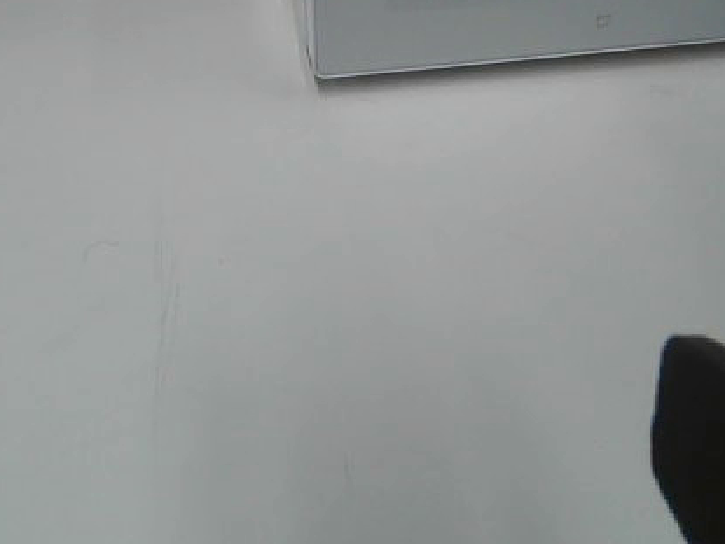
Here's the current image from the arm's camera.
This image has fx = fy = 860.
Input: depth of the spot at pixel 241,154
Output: ~49.4 centimetres
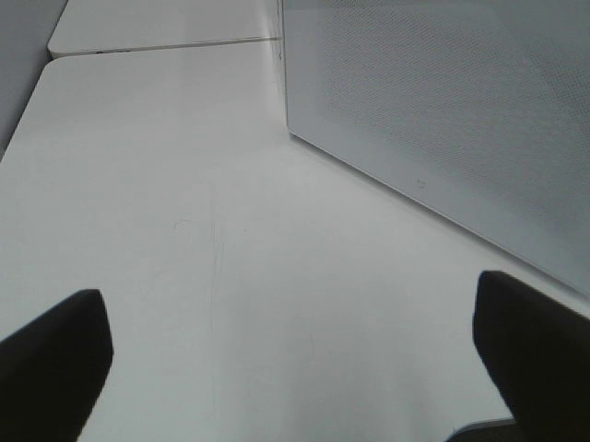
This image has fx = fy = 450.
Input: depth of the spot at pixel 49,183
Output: ~50.5 centimetres
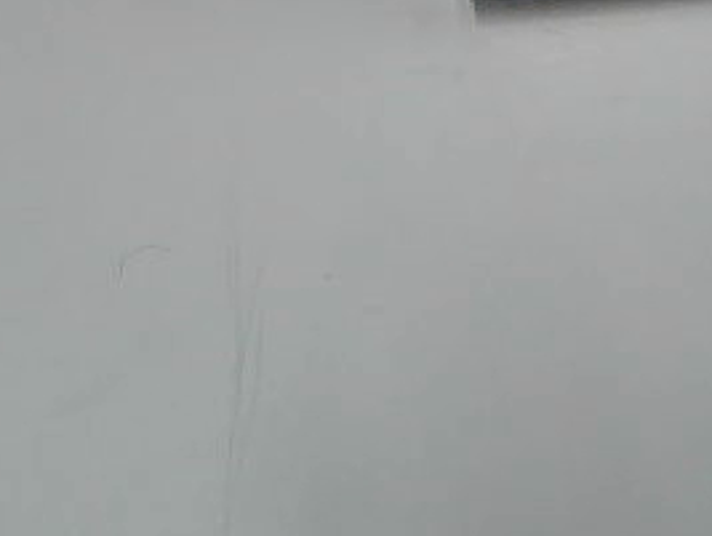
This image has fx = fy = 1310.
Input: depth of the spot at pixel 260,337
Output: ~44.2 centimetres
